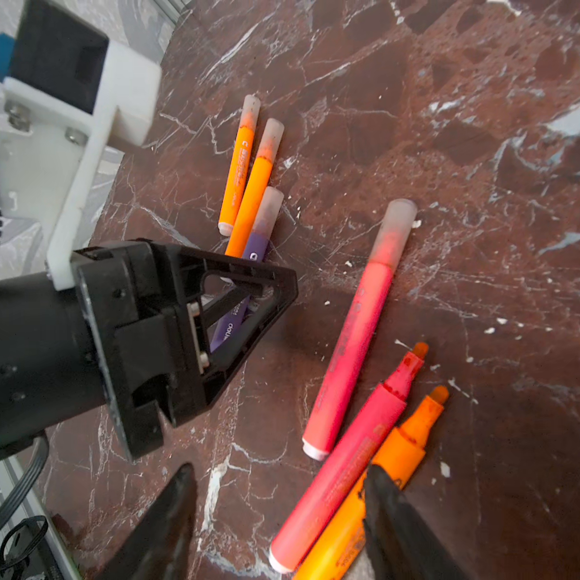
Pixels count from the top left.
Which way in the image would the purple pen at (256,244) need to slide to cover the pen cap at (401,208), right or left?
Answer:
Right.
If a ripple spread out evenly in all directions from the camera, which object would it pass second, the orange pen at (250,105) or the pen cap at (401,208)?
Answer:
The orange pen.
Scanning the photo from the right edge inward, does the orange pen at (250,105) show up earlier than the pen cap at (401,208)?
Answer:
No.
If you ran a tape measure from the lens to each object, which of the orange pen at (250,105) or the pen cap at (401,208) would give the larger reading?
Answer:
The orange pen.
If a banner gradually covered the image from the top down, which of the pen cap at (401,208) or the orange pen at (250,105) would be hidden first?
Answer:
The orange pen.
